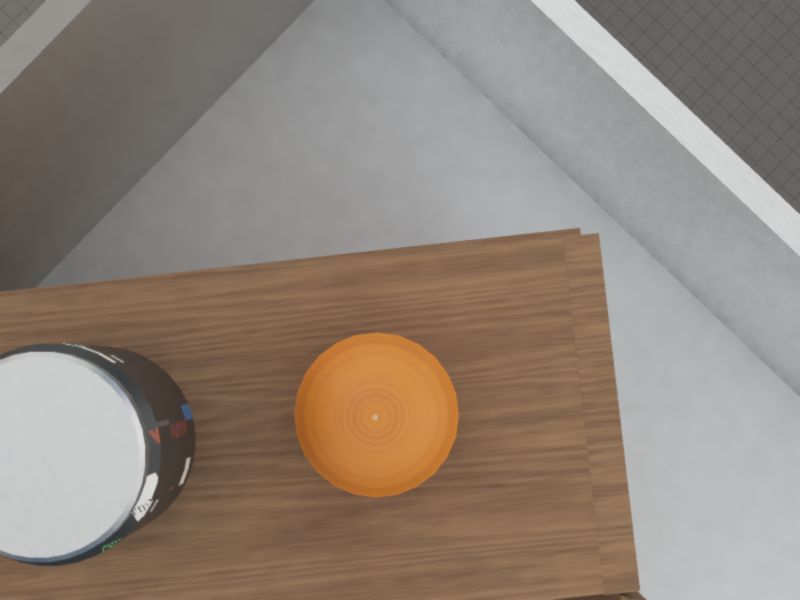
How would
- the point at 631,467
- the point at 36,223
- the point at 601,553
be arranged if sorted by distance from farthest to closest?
the point at 631,467
the point at 36,223
the point at 601,553

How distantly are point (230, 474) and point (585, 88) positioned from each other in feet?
1.707

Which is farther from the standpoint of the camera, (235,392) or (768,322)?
(768,322)

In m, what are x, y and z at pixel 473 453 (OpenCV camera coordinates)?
(0.035, 0.073, 0.813)

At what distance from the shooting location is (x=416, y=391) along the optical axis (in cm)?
75.1

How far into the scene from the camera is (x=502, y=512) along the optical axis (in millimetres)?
812

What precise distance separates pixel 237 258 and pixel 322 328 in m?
0.779

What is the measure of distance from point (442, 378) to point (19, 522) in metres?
0.201

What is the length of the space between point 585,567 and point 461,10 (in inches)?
25.35

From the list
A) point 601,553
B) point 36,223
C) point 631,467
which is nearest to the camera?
point 601,553

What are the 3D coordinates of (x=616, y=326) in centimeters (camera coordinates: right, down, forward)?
(20.1, 2.5, 158.2)

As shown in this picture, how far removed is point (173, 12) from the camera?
122.8 centimetres

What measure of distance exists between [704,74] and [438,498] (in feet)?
5.937

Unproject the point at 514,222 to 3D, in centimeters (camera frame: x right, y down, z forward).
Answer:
(10.6, -7.2, 158.6)

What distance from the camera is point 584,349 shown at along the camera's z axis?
0.815 metres

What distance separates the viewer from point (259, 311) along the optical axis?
0.816 metres

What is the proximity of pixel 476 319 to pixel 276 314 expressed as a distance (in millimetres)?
96

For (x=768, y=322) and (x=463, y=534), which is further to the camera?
(x=768, y=322)

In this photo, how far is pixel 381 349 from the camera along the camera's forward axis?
0.758 meters

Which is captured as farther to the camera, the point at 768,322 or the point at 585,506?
the point at 768,322

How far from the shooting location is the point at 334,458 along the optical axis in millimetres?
753

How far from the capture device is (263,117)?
1.590m

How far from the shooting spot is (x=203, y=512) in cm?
81.2
